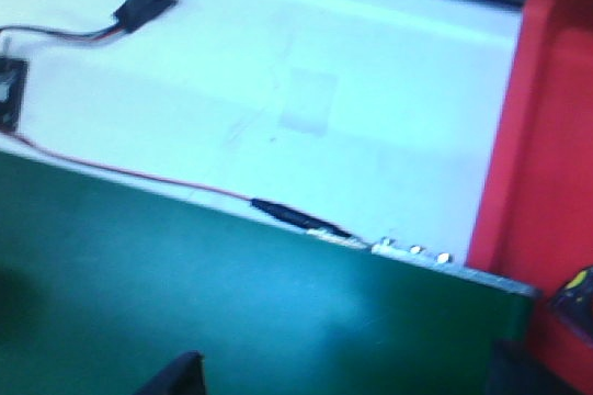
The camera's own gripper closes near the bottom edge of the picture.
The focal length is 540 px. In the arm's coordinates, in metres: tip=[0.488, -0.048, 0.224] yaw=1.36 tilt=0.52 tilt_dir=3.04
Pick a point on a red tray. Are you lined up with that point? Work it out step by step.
Red tray: pixel (592, 179)
Where the gripper would land: (372, 356)
Error right in the image ~ 0.128 m
Error up in the image ~ 0.096 m
Image right, in the arm's axes = (cos(yaw), sin(yaw)) = (cos(1.36), sin(1.36)) = (0.209, 0.978)
Image up, in the arm's axes = (-sin(yaw), cos(yaw)) = (-0.978, 0.209)
Move = error right * image right + error up * image up = 0.128 * (0.209, 0.978) + 0.096 * (-0.978, 0.209) = (-0.067, 0.145) m
Target = tip + move = (0.488, -0.048) + (-0.067, 0.145) = (0.421, 0.097) m
Length of the move = sqrt((-0.067)**2 + 0.145**2) = 0.160 m
Lined up (within 0.02 m)? 0.160 >= 0.02, so no
